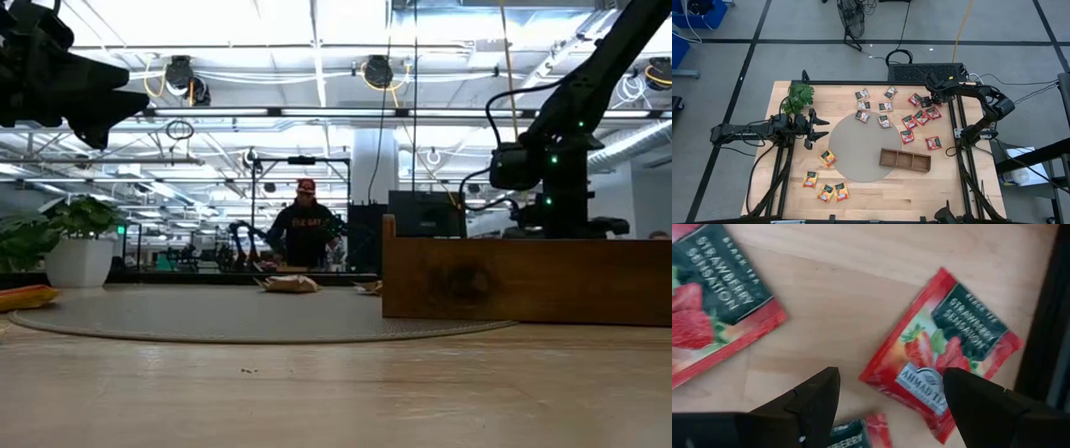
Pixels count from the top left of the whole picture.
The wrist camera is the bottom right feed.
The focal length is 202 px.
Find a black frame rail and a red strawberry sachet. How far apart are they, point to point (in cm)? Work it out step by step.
Black frame rail: pixel (1057, 317), depth ~ 11.2 cm
Red strawberry sachet: pixel (942, 357), depth ~ 11.3 cm
Difference across the image ~ 6.9 cm
Depth difference = 11.3 - 11.2 = 0.1 cm
Distance = sqrt(difference across the image**2 + depth difference**2) = sqrt(6.9**2 + 0.1**2) = 6.9 cm
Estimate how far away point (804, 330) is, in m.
0.101
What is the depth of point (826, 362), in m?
0.104
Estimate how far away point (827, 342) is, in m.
0.103
